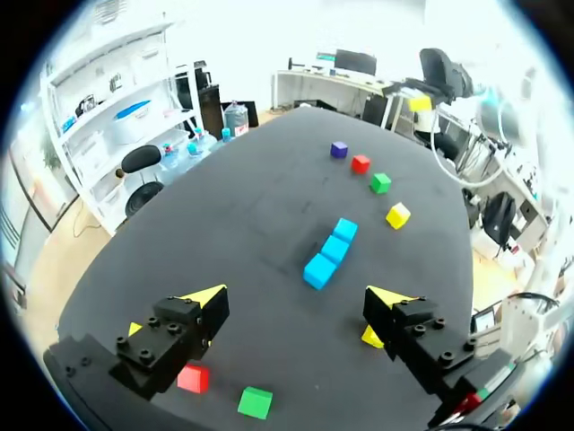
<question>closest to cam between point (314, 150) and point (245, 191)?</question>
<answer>Point (245, 191), I think.</answer>
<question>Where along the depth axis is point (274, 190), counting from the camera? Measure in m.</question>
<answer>0.357 m or so.</answer>
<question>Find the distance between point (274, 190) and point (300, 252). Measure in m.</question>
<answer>Roughly 0.139 m in a straight line.</answer>
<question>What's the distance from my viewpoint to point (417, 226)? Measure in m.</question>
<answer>Approximately 0.322 m.</answer>
